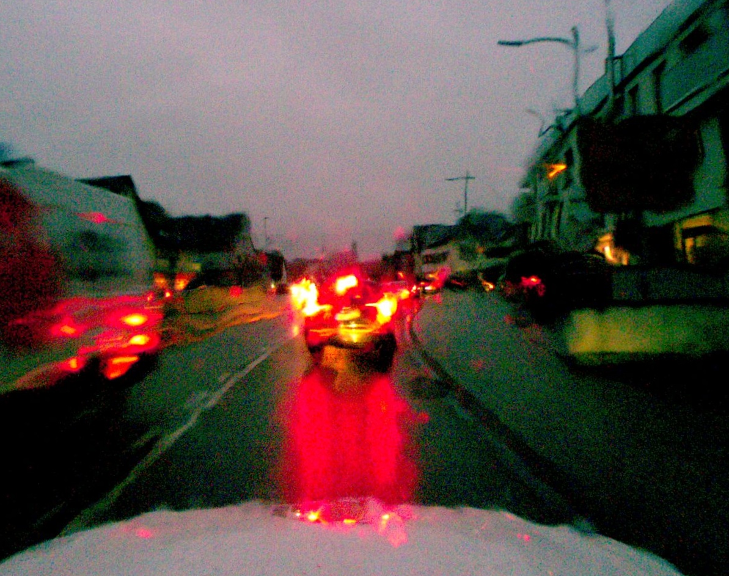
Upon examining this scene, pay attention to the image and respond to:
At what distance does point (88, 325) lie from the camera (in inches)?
210

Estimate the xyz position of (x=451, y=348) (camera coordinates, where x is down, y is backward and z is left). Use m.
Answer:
(1.29, -13.06, -1.84)

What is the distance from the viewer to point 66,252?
200 inches

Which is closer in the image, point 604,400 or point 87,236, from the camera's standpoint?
point 87,236

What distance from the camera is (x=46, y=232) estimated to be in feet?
15.6

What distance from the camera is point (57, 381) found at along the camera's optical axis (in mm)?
4577

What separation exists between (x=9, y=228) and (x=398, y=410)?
452 cm

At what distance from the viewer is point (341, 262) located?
37.7 ft

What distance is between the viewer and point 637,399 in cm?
698

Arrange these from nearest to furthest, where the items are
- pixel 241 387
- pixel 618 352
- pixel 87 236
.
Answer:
pixel 87 236, pixel 241 387, pixel 618 352

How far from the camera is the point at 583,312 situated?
972 centimetres

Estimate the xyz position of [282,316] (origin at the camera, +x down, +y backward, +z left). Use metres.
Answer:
(0.53, -11.42, 1.63)

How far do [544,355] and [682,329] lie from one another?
2173mm

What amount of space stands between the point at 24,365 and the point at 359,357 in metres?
7.65

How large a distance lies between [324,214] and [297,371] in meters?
3.14

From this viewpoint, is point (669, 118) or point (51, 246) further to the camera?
point (669, 118)

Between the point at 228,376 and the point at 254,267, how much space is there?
5025 centimetres

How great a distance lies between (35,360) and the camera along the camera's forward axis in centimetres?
439

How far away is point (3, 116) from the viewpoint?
407 centimetres

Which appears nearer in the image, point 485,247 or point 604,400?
point 604,400

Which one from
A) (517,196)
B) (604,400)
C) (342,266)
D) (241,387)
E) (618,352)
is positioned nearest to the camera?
(604,400)

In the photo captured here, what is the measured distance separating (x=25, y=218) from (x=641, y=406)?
20.8 ft

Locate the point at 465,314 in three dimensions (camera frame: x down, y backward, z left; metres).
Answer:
(1.01, -23.99, -3.91)
